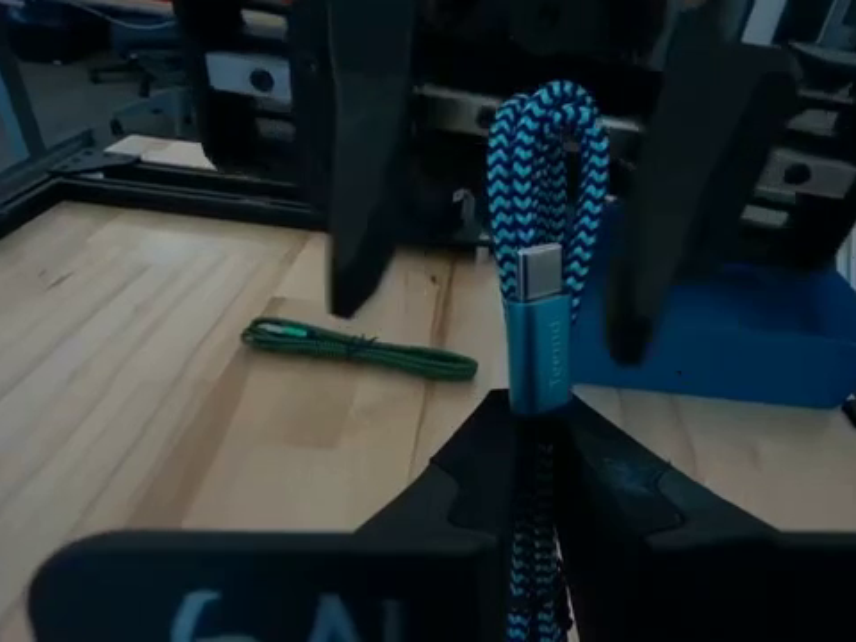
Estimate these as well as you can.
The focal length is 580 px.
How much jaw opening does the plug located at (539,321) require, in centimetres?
1.0 centimetres
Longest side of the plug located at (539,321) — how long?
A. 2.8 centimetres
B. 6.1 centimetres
A
